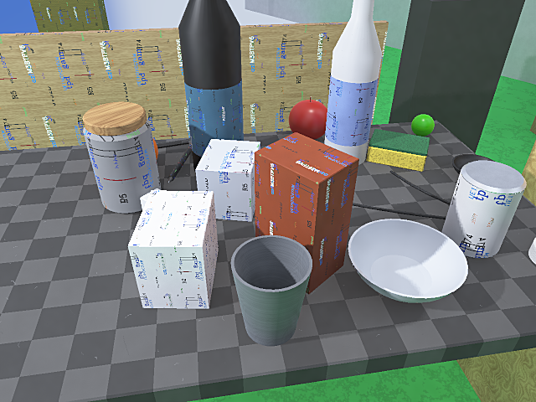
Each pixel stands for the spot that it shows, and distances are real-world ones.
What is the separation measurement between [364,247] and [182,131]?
0.78m

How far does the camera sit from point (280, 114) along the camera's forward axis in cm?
121.2

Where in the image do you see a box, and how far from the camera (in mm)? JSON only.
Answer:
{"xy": [306, 199], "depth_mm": 438}

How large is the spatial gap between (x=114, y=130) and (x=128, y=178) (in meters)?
0.07

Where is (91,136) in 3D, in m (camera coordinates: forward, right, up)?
(0.564, -0.232, 0.086)

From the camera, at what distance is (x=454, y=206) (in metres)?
0.55

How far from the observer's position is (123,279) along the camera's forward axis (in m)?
0.53

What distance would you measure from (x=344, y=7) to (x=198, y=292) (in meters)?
4.79

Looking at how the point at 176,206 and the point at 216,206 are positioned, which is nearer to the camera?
the point at 176,206

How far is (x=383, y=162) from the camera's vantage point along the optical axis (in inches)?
29.57

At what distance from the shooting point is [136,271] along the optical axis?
455 mm

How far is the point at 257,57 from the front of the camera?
3.637 feet

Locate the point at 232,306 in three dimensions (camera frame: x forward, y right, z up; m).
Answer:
(0.491, -0.041, -0.122)

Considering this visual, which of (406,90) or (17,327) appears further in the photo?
(406,90)

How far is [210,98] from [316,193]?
0.928ft

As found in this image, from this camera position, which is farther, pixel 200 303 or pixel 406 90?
pixel 406 90

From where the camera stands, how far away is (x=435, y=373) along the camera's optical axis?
1383 millimetres

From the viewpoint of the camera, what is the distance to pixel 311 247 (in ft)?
1.52
